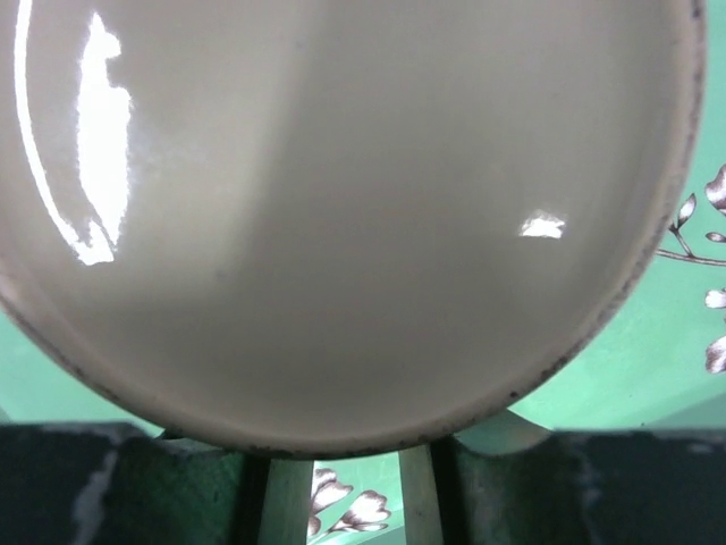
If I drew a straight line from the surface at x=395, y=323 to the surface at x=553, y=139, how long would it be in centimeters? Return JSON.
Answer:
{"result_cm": 3.9}
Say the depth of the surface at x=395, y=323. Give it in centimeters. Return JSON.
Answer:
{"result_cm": 8.1}
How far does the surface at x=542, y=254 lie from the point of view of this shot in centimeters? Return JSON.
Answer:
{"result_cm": 8.2}
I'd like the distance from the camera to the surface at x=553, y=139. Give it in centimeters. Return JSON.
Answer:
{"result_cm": 8.0}
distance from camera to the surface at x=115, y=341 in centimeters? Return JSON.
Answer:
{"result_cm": 7.7}
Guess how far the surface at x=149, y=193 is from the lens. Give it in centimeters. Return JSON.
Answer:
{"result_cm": 7.9}
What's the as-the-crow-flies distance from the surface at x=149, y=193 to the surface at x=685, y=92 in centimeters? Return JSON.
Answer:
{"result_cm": 8.7}
